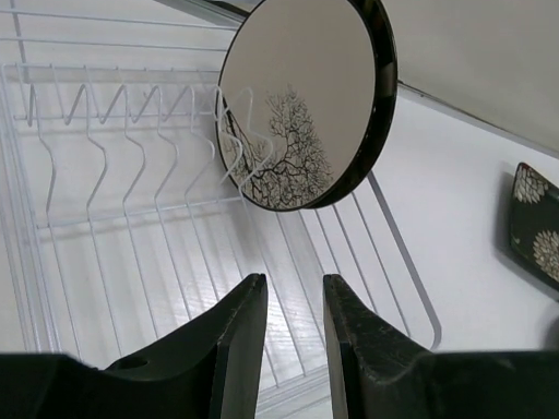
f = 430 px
Operator: Please tell me the depth of pixel 102,216 as seen from the camera.
Robot: 41.0 centimetres
Operator: whether pixel 72,91 is farther from the viewer than pixel 19,216
Robot: yep
Operator: What's the depth of pixel 12,324 in this frame?
Robot: 34.4 centimetres
